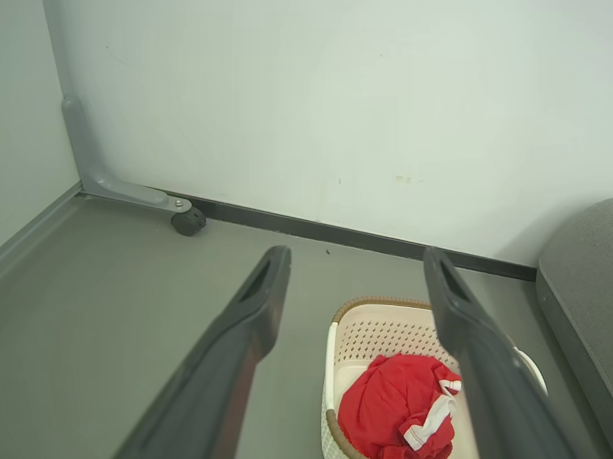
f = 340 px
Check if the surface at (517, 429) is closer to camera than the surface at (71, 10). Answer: yes
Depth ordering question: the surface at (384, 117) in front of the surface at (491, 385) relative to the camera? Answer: no
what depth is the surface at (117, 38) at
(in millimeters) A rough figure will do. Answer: 589 mm
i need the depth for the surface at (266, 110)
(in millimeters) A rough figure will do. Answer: 633 mm
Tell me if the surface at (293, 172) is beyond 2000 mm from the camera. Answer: no
